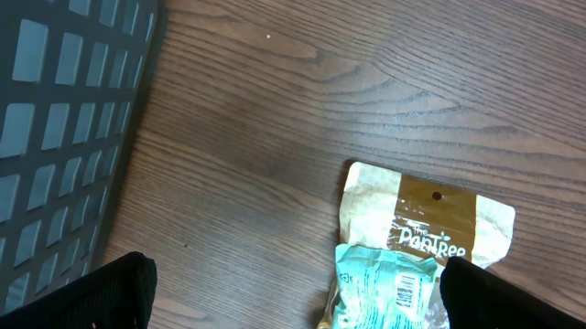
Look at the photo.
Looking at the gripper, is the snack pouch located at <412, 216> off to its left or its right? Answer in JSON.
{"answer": "right"}

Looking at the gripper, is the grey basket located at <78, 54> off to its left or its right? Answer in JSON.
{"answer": "left"}

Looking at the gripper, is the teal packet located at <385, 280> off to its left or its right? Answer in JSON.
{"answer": "right"}

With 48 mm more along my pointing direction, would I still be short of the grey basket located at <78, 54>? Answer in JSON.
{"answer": true}

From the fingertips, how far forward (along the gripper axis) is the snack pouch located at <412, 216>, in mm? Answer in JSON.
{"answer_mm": 130}

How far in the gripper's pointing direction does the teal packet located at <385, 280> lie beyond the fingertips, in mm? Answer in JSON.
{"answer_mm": 101}

